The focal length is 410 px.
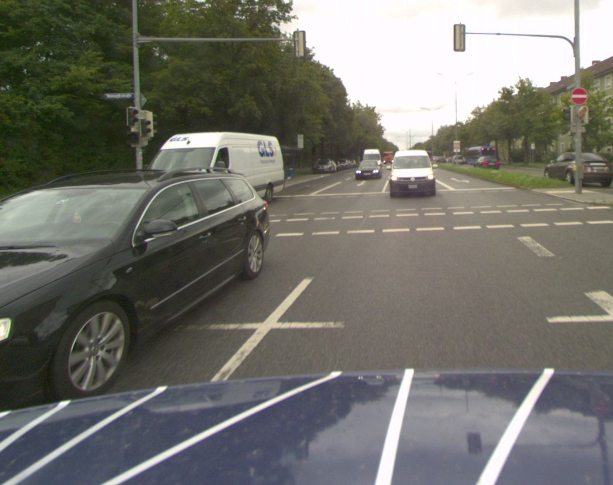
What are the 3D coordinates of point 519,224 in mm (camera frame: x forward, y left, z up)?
(8661, -4854, 315)

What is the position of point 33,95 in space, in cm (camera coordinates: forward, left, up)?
(1975, 1095, 632)

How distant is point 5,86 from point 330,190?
14.5 metres

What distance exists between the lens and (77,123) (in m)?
23.1

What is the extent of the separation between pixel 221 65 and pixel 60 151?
27.9 ft

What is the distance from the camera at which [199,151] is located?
1256cm

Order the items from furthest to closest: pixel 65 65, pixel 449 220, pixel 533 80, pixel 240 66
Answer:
pixel 533 80, pixel 240 66, pixel 65 65, pixel 449 220

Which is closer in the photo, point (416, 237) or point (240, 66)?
point (416, 237)

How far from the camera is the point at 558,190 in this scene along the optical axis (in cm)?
1448

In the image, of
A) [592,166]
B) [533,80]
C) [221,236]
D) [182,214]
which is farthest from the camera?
[533,80]

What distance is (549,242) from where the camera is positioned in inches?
270

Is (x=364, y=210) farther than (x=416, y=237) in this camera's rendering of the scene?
Yes

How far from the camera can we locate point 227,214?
5347 millimetres

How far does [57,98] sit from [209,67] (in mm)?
6722

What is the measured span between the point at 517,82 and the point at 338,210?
47.6 meters

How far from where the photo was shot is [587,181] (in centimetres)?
1481

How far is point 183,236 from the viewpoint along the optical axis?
15.3ft

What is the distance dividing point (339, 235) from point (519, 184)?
39.0ft

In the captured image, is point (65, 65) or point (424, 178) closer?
point (424, 178)

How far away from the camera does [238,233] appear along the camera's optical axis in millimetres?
5491

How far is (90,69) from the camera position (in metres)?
21.1

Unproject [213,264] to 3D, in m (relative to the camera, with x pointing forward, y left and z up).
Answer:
(4.76, 0.88, -0.19)

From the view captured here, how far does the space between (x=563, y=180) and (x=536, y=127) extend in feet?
97.1
